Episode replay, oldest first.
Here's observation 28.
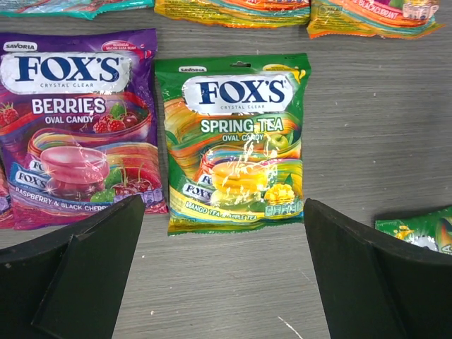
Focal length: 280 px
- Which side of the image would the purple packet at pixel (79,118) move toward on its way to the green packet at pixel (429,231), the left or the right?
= right
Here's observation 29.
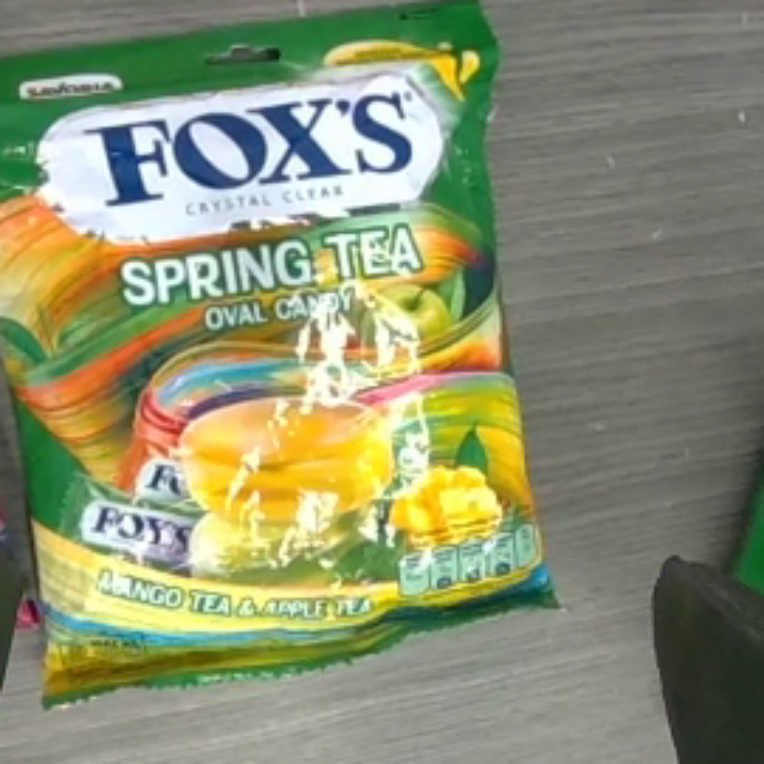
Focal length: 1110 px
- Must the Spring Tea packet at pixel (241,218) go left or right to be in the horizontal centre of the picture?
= right
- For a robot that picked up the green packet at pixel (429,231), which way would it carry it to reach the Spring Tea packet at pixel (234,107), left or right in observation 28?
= left
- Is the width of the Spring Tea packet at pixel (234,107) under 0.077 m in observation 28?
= no
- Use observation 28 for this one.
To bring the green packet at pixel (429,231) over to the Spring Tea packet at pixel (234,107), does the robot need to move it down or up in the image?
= up
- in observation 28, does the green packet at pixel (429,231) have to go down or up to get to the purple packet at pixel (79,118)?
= up
